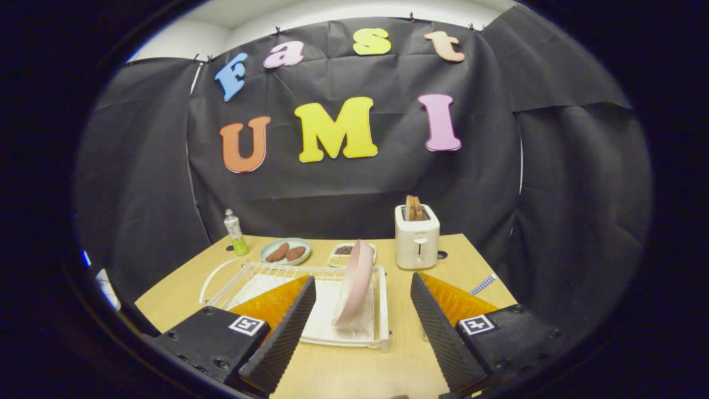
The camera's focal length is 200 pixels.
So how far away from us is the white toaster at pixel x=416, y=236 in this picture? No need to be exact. 20 in.
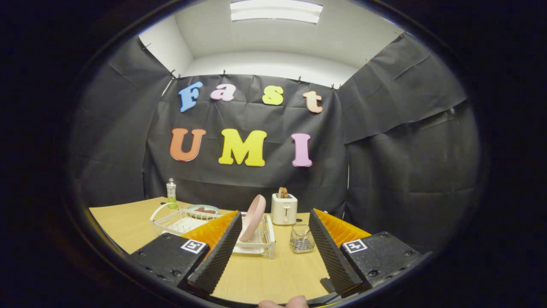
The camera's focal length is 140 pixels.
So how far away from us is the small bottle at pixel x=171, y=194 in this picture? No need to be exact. 23 in.
